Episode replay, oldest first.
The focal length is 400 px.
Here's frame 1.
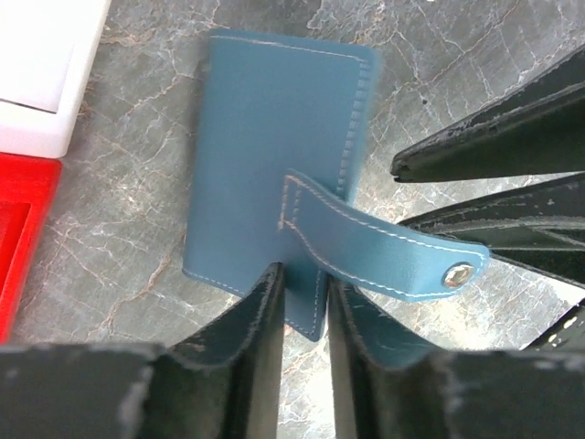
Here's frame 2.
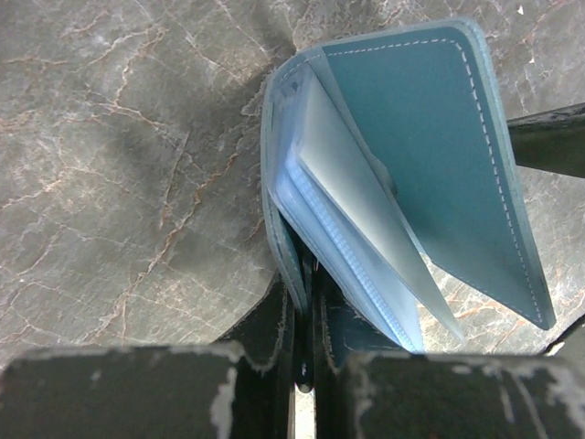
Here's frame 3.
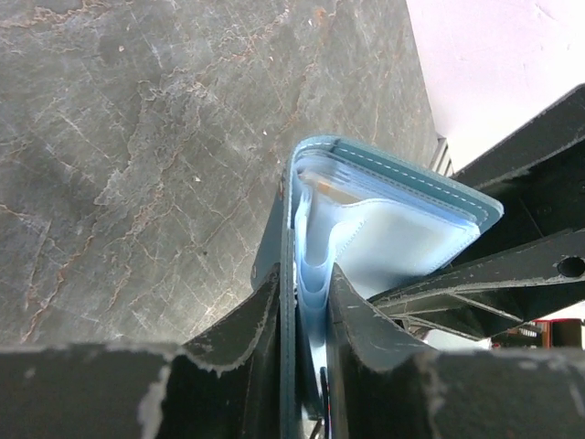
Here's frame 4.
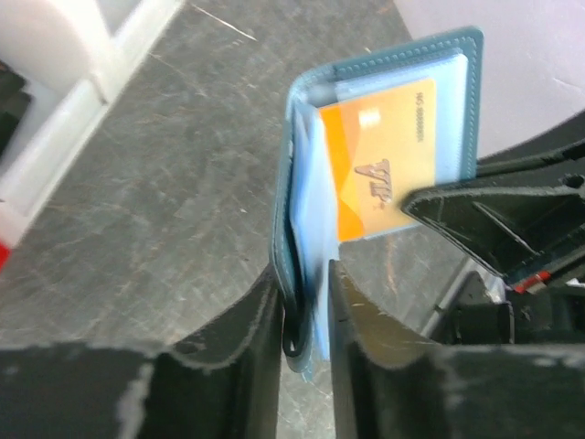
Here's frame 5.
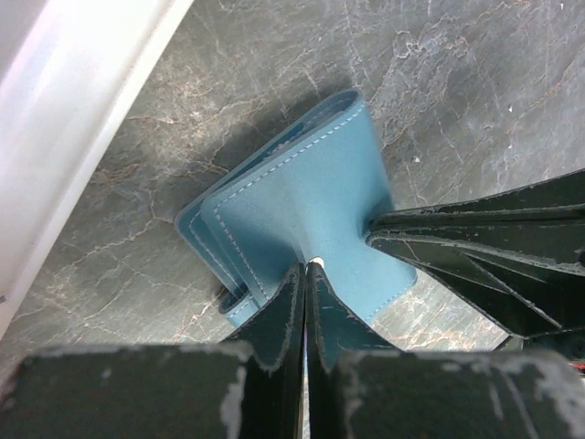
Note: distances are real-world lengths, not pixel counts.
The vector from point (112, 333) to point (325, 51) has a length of 124mm.
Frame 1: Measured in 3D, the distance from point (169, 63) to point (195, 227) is 69mm.
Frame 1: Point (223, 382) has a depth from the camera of 43mm.
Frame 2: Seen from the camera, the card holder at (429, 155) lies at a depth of 110mm.
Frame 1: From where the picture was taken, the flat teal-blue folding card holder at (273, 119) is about 145mm away.
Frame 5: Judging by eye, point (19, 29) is 64mm from the camera.
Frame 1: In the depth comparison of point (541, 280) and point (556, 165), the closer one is point (556, 165).
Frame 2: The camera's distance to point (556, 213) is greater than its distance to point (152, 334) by 62mm.
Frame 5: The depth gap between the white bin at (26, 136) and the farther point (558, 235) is 53mm.
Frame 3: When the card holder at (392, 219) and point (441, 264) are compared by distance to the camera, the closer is the card holder at (392, 219).
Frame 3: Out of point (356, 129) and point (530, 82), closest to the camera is point (356, 129).
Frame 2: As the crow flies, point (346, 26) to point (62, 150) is 107mm.
